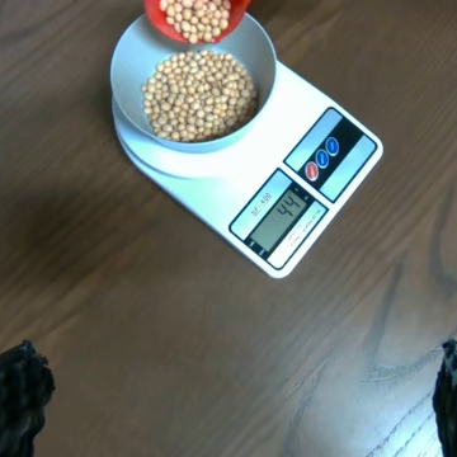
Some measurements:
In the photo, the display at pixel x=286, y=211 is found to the right of the gripper.
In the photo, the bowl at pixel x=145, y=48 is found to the left of the gripper.
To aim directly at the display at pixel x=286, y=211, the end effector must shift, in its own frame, down.
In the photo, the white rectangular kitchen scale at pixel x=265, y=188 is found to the right of the gripper.
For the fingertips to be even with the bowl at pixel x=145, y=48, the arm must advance 27.9 cm.
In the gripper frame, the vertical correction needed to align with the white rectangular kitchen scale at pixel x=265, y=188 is 4.8 cm down.
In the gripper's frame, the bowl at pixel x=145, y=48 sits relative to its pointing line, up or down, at 5.7 cm up.
